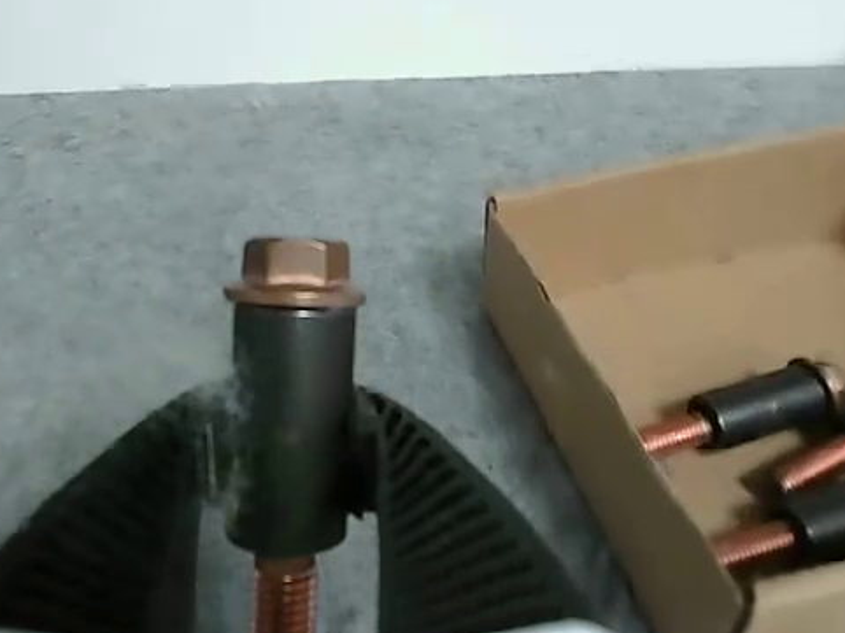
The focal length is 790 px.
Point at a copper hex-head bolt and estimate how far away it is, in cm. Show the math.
Position in the image: (798, 393)
Edge pixels: (734, 383), (754, 439)
Size in the image = √((754 − 734)² + (439 − 383)²) = 59 px
True size ≈ 1.6 cm
Depth = focal length × true size / size in the image = 790 × 1.6 / 59 = 21.4 cm
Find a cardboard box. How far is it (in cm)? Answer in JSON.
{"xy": [644, 288], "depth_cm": 28.6}
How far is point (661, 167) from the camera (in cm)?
26.4
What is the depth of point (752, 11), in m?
0.410
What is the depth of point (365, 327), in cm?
29.1
